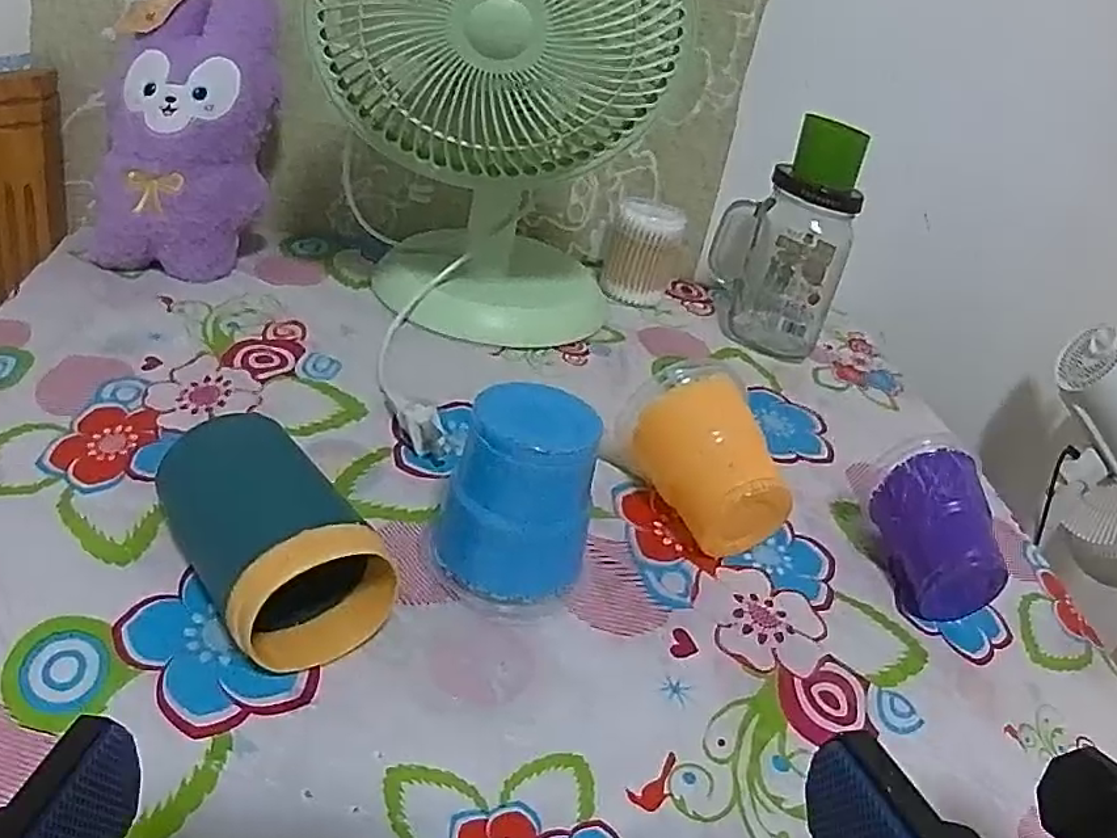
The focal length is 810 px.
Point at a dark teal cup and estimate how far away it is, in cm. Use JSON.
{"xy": [269, 535], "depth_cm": 28.1}
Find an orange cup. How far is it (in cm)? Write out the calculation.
Pixel: (711, 463)
Endpoints: (660, 394), (765, 538)
Size in pixels = sqrt((765 - 660)**2 + (538 - 394)**2) = 178 px
Physical size ~ 9.0 cm
Depth = focal length * physical size / size in pixels = 810 * 9.0 / 178 = 41.0 cm
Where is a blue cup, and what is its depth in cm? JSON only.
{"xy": [518, 489], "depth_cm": 31.3}
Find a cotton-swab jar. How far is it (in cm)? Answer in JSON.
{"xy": [649, 253], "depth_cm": 60.3}
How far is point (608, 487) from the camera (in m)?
0.427
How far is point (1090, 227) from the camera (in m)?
0.666
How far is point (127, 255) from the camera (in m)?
0.545
